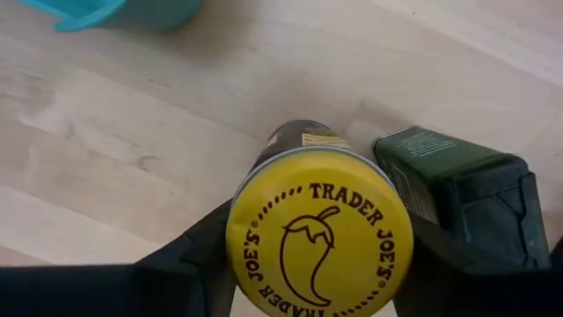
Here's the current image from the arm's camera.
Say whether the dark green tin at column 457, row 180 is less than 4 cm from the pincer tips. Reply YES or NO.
NO

